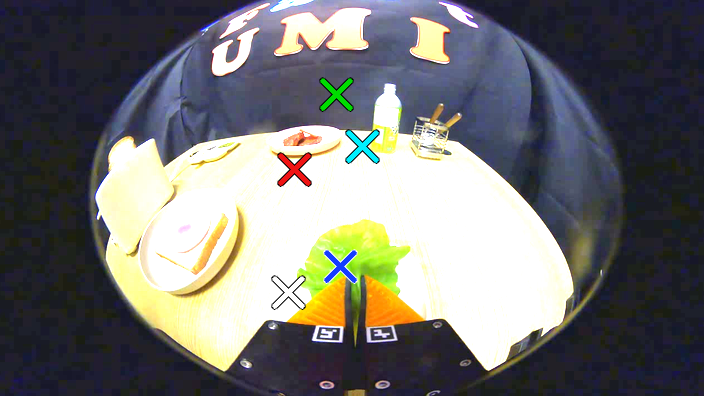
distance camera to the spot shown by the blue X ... 15.6 cm
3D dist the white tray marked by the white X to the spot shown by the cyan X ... 46.1 cm
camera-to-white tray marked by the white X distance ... 14.8 cm
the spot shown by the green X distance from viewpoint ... 60.5 cm
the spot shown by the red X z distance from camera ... 37.7 cm
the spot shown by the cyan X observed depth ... 50.5 cm
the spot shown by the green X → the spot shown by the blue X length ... 70.3 cm
